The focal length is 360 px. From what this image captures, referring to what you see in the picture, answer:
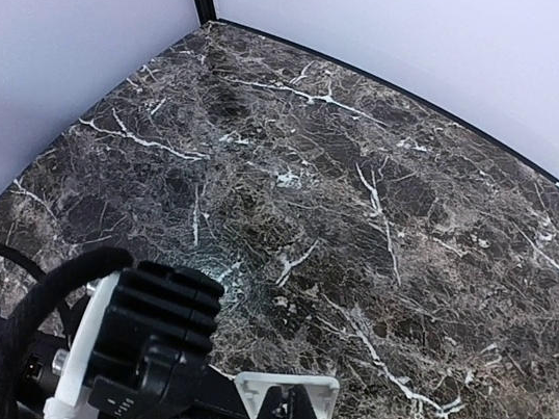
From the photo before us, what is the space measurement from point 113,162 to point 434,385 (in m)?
0.517

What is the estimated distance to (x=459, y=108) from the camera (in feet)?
1.640

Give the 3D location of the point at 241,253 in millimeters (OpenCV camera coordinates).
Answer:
(-44, 50, 409)

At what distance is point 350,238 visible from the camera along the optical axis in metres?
0.408

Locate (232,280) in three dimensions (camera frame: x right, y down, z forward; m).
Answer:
(-0.053, 0.079, 0.393)

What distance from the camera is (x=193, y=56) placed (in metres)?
0.617

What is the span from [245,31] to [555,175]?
24.21 inches

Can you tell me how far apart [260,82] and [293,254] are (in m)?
0.305

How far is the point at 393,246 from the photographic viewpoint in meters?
0.398

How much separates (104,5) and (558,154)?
79.7 cm

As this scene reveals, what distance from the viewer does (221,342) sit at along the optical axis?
0.357m

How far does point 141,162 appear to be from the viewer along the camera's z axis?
1.614 feet

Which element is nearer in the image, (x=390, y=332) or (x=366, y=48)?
(x=390, y=332)

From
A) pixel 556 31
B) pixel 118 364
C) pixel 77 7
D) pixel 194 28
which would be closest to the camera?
pixel 118 364

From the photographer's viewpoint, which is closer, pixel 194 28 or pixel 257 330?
pixel 257 330

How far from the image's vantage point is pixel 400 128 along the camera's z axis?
489mm

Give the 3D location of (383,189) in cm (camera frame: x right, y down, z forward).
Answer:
(13.2, -2.5, 43.8)

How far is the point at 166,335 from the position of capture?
0.225 ft

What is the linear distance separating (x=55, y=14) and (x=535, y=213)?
0.804 meters

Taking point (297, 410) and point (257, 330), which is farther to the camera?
point (257, 330)

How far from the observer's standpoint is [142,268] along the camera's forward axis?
77 mm

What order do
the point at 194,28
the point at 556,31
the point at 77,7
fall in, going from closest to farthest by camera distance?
1. the point at 556,31
2. the point at 77,7
3. the point at 194,28

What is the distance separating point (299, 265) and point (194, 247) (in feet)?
0.415
